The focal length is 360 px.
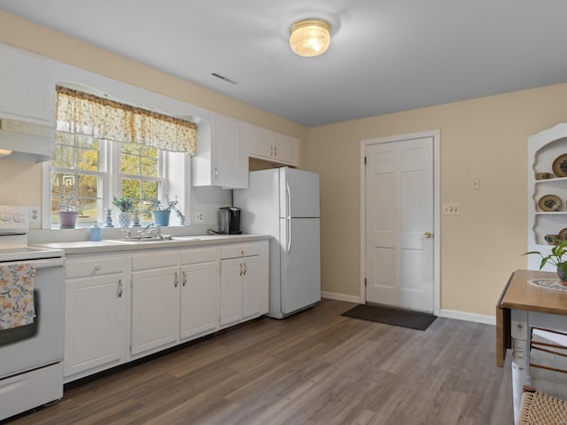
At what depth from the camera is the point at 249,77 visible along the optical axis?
335 cm

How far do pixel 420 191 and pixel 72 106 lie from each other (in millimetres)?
3602

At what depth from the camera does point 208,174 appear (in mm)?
3604

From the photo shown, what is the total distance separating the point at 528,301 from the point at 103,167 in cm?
314

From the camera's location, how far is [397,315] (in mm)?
4114

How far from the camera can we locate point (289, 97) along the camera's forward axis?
3.88m

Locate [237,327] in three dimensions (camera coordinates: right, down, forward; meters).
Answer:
(-0.46, 1.16, 3.59)

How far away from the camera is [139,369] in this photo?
2.60m

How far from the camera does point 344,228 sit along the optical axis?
4.82 metres

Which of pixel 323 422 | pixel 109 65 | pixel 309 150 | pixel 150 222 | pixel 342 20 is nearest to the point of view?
pixel 323 422

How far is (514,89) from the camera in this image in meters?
3.63

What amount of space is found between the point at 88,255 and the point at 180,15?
1678mm

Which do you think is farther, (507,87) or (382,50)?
(507,87)

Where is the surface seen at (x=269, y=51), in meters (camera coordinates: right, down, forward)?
(-0.11, -1.27, 2.82)

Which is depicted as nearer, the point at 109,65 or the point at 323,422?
the point at 323,422

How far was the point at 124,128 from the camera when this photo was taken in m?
3.01

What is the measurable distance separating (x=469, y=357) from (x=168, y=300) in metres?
2.44

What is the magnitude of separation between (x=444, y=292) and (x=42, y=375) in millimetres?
3804

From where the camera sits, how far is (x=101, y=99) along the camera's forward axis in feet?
9.32

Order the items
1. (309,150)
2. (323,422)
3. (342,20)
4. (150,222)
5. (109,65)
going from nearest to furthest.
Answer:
(323,422) < (342,20) < (109,65) < (150,222) < (309,150)

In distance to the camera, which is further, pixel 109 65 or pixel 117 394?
pixel 109 65

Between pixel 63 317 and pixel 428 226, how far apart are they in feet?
12.0

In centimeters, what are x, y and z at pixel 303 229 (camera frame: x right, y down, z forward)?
(23, 19, 413)
